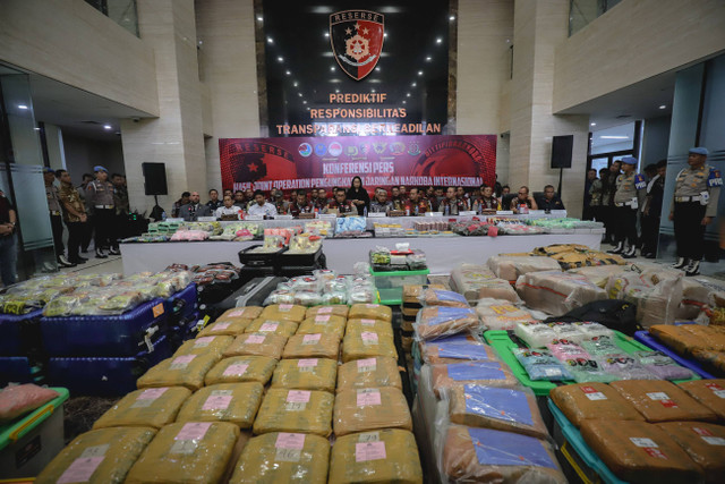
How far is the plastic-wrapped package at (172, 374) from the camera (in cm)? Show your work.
Edges: (137, 387), (218, 358)
Physical span ≈ 37.4 cm
Span in the image = √((218 − 137)² + (387 − 358)²) = 86 px
Focal length ≈ 320 px
Distance = focal length × physical span ÷ span in the image = 320 × 37.4 ÷ 86 = 139.2 cm
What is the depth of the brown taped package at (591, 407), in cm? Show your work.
Edges: (550, 392), (644, 420)
Physical span ≈ 36.3 cm
Span in the image = √((644 − 550)² + (420 − 392)²) = 98 px
Distance = focal length × physical span ÷ span in the image = 320 × 36.3 ÷ 98 = 118.5 cm
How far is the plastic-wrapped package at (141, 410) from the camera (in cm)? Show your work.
Edges: (92, 428), (191, 392)
Physical span ≈ 38.6 cm
Span in the image = √((191 − 92)² + (428 − 392)²) = 105 px
Distance = focal length × physical span ÷ span in the image = 320 × 38.6 ÷ 105 = 117.6 cm
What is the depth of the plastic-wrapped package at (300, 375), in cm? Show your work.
Edges: (273, 370), (337, 375)
Physical span ≈ 27.0 cm
Span in the image = √((337 − 273)² + (375 − 370)²) = 64 px
Distance = focal length × physical span ÷ span in the image = 320 × 27.0 ÷ 64 = 135.0 cm
